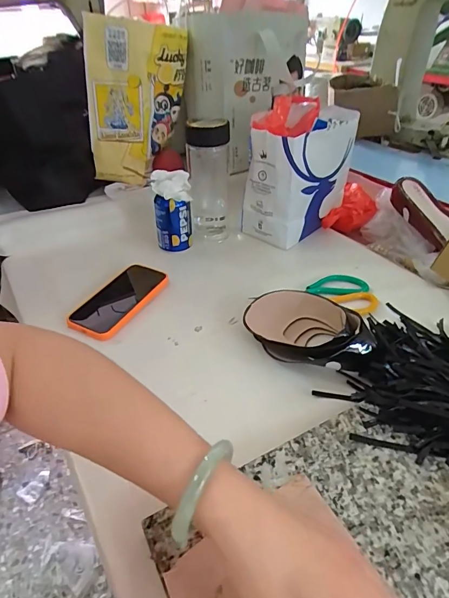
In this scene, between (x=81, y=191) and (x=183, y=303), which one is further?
(x=81, y=191)

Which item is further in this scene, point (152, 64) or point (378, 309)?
point (152, 64)

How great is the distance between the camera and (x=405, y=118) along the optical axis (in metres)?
1.23

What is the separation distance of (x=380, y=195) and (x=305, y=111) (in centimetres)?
25.1

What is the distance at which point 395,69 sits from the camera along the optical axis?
109.1cm

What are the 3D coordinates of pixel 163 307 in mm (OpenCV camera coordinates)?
(-96, 13, 604)

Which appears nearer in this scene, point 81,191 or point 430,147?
point 81,191

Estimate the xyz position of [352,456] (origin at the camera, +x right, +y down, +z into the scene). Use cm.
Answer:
(12.9, 15.7, 38.5)

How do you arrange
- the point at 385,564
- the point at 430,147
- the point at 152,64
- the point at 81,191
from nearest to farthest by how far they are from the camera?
the point at 385,564 < the point at 152,64 < the point at 81,191 < the point at 430,147

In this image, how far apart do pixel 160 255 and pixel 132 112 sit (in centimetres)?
28.8

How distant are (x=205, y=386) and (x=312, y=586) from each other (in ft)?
0.95

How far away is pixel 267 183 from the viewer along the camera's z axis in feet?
2.26

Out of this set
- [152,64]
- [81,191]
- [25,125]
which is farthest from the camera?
[81,191]

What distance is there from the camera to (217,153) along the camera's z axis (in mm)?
683

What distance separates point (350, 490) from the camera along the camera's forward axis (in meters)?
0.36

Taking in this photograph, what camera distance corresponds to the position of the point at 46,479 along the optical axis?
111.3 centimetres

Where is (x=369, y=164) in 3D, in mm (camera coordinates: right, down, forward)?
(470, -439, 1251)

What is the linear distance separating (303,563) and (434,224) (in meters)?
0.70

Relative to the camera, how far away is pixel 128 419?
10.52 inches

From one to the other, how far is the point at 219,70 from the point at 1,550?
4.185 ft

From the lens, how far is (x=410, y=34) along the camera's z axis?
3.412 ft

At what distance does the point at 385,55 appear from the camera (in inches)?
44.67

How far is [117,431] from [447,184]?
127.7 cm
